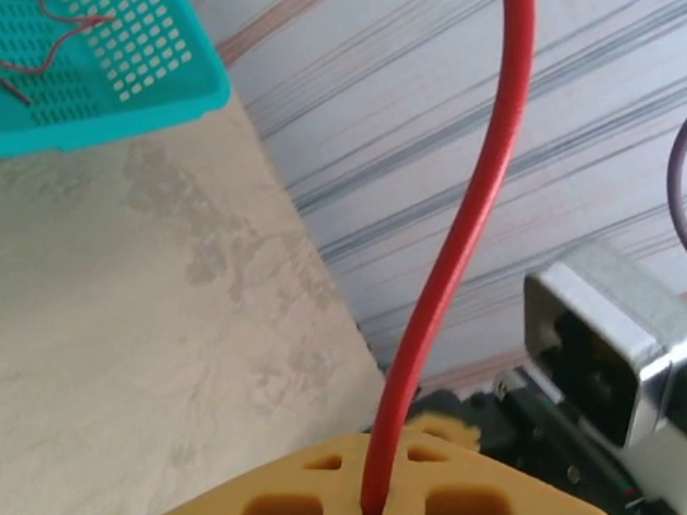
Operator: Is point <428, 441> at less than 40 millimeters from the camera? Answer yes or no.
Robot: no
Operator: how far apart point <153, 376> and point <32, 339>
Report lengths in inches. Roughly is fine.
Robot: 4 inches
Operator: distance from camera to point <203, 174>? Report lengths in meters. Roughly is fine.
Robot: 0.60 meters
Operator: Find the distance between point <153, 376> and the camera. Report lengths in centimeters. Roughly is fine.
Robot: 46 centimeters
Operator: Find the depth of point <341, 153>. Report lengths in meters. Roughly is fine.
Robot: 0.76 meters
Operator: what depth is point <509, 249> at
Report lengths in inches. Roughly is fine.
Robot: 28 inches
